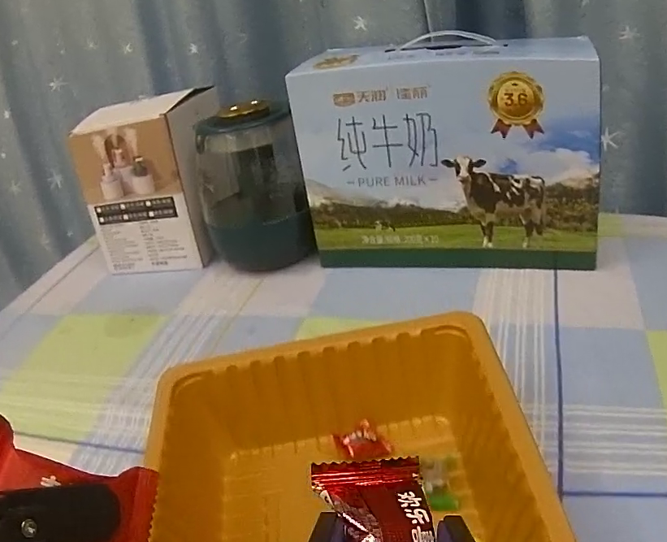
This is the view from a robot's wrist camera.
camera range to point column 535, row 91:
48cm
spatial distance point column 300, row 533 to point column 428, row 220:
32cm
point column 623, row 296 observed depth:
49cm
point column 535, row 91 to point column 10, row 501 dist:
47cm
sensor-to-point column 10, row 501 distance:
13cm
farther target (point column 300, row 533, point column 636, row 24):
Point column 636, row 24
